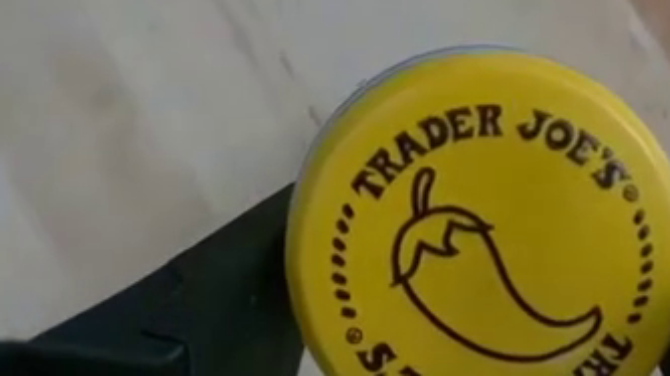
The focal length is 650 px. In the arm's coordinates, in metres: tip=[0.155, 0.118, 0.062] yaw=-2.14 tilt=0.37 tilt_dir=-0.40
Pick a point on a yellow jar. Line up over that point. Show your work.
Yellow jar: at (489, 232)
Spot straight below the gripper: (472, 209)
Gap right in the picture: about 0.001 m
Gap up in the picture: about 0.003 m
Picture right, in the arm's axes = (cos(yaw), sin(yaw)) = (cos(-2.14), sin(-2.14)) = (-0.539, -0.842)
Picture up, in the arm's axes = (-sin(yaw), cos(yaw)) = (0.842, -0.539)
Move = gap right * picture right + gap up * picture up = 0.001 * (-0.539, -0.842) + 0.003 * (0.842, -0.539) = (0.002, -0.002) m
New position = tip + move = (0.155, 0.118) + (0.002, -0.002) = (0.157, 0.116) m
Length of the move = sqrt(0.002^2 + (-0.002)^2) = 0.003 m
Lined up before the move (within 0.02 m)? 0.003 < 0.02, so yes
